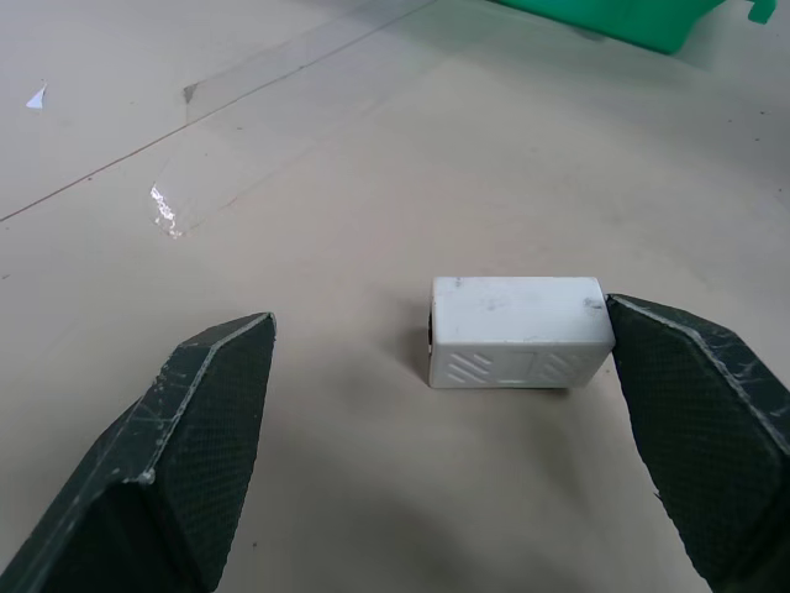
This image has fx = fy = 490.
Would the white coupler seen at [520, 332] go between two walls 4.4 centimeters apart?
yes
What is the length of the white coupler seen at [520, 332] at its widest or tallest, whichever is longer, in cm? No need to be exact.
Around 4 centimeters long.
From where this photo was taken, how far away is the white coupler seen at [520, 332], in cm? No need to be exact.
Estimated at 9 centimeters.
